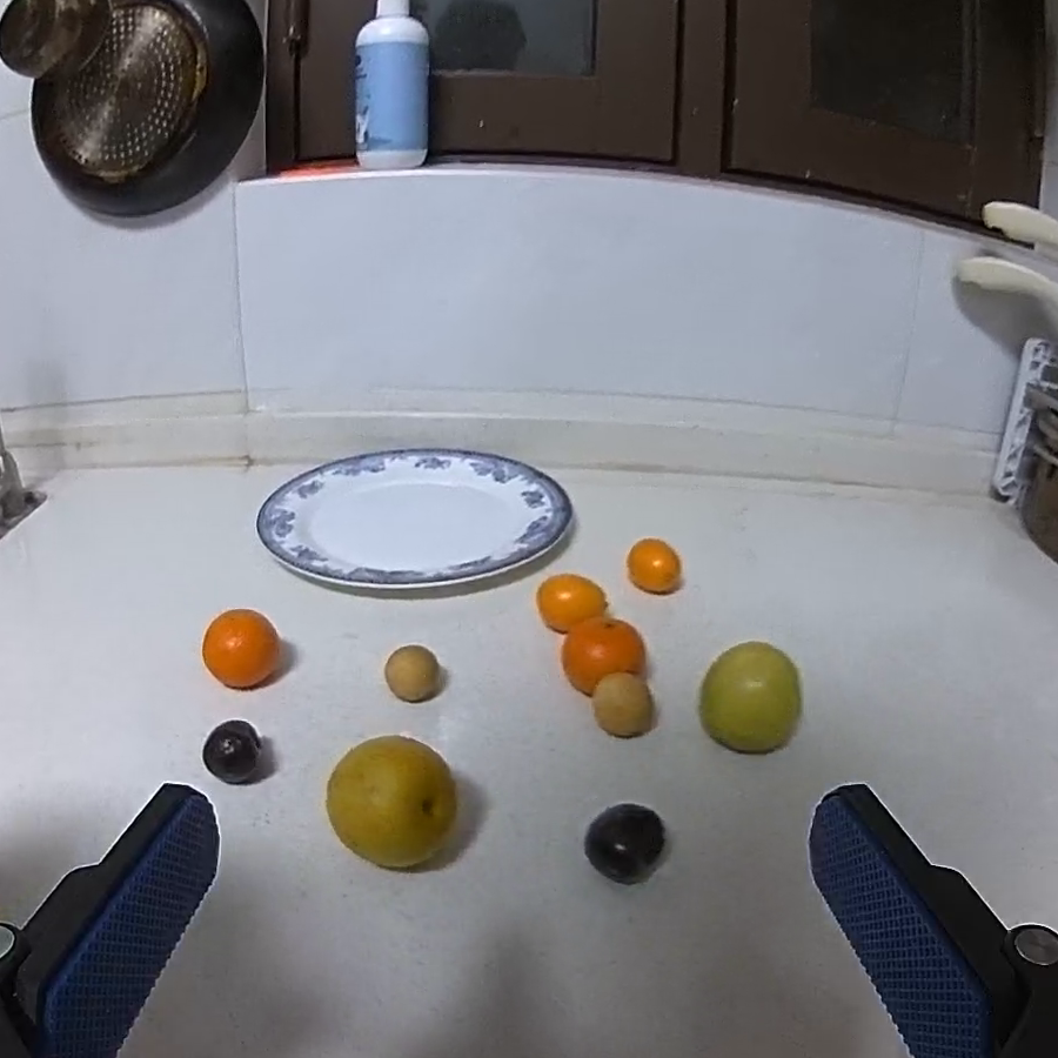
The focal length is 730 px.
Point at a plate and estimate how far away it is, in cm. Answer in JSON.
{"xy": [413, 517], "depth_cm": 51.4}
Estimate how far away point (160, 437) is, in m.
0.599
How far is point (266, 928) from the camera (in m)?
0.227
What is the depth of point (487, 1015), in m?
0.204
